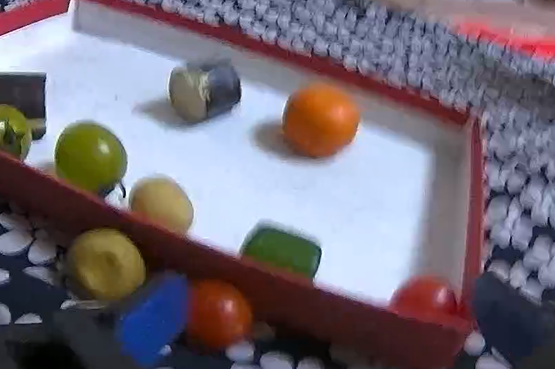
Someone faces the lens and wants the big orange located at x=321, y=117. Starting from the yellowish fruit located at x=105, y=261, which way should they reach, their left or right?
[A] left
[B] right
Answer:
[A]
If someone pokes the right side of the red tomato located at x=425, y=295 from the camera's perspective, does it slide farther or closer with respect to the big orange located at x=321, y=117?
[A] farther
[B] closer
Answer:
[B]
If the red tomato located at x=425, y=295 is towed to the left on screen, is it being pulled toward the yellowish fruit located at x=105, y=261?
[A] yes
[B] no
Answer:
[A]
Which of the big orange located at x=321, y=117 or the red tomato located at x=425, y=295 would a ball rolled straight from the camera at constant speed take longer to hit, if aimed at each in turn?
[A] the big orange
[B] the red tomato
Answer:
[A]
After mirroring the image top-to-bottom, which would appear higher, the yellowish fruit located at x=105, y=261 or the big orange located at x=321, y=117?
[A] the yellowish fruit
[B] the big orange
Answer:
[A]
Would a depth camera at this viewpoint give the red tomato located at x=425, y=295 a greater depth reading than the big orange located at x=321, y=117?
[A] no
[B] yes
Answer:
[A]
